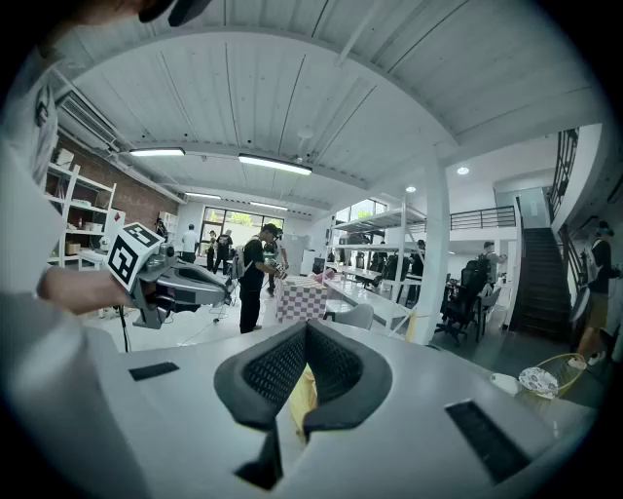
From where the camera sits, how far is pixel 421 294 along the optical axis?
1516mm

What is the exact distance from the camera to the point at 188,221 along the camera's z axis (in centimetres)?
422.3

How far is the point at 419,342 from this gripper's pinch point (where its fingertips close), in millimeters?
2172

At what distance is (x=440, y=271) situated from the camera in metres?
1.377

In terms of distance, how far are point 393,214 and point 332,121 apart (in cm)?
143.8

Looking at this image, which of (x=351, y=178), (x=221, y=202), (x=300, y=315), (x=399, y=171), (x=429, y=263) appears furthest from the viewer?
(x=221, y=202)

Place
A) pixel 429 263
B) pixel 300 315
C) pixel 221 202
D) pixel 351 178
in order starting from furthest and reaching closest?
pixel 221 202, pixel 351 178, pixel 300 315, pixel 429 263

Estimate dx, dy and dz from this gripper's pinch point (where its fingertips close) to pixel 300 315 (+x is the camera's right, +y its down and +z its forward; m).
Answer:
(-0.130, 0.882, 1.783)

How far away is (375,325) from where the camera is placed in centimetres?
215.5

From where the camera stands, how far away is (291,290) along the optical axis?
1853 millimetres

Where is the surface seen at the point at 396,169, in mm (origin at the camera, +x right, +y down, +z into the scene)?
(1510, -1356, 2185)

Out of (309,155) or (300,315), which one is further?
(309,155)

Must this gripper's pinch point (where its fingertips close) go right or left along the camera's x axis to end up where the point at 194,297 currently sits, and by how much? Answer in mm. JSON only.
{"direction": "left", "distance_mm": 161}

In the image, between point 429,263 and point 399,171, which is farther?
point 399,171

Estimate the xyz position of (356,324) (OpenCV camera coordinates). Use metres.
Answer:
(0.460, 0.768, 1.324)

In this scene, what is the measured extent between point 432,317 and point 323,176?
9.252ft

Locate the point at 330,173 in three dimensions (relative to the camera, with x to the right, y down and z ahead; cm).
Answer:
(39.0, -140.9, 267.0)

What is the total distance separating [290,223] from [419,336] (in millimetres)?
4575

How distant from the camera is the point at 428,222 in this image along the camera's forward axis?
5.091ft

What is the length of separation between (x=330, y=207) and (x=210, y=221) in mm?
3998

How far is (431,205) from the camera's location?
1517 millimetres

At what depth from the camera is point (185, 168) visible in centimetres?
269.9

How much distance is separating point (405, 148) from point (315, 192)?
8.205ft

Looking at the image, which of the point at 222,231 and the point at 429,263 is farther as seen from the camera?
the point at 222,231

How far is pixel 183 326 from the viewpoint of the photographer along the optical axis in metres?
1.501

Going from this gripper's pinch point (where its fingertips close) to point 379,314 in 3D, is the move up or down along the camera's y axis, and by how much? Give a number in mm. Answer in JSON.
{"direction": "down", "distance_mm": 771}

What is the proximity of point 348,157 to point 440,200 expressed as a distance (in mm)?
1572
